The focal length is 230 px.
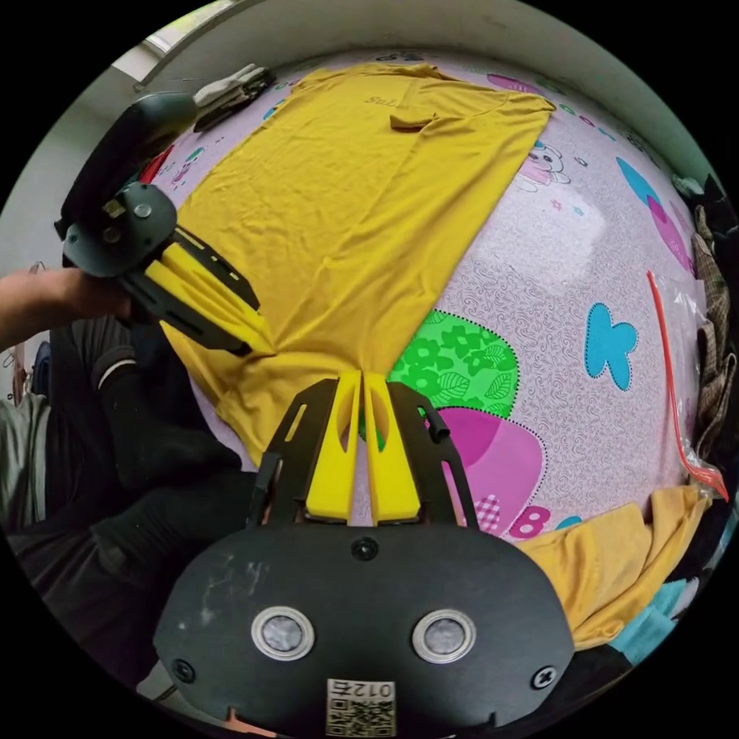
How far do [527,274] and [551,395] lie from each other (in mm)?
131

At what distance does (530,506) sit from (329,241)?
0.383 meters

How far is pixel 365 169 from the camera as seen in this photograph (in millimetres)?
239

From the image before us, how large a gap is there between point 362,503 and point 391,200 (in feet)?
1.147

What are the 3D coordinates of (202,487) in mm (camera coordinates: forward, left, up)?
(201, 197, -140)

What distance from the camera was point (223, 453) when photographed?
223 mm

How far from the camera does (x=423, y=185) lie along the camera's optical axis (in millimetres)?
223

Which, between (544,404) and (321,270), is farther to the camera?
(321,270)

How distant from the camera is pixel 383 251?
0.229 meters

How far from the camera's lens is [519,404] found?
0.199 meters

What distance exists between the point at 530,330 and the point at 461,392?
0.100 m

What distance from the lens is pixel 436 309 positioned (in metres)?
0.219

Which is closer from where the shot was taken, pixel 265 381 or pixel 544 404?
pixel 544 404

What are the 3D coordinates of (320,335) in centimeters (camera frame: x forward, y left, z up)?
(23.4, 5.1, 3.6)

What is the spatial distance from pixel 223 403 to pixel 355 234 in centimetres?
26.3

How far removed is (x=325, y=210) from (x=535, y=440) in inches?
14.23

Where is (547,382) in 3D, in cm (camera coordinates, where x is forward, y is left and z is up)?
(19.3, -18.4, -1.2)

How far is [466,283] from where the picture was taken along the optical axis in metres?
0.213

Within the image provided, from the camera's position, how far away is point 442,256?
218 millimetres

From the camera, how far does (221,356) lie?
0.259 m
